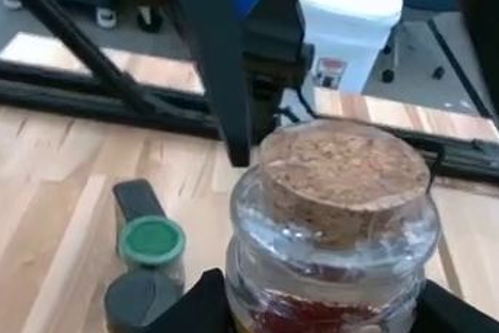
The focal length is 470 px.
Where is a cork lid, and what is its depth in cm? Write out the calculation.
Location: (342, 172)
Endpoints: (262, 185), (426, 185)
Size in the image = 426 − 262 = 164 px
True size ≈ 2.8 cm
Distance = focal length × true size ÷ size in the image = 470 × 2.8 ÷ 164 = 8.0 cm
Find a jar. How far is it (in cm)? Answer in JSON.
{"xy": [333, 243], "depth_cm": 7.7}
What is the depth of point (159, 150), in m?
0.57
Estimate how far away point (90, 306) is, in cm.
40.3
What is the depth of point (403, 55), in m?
2.90
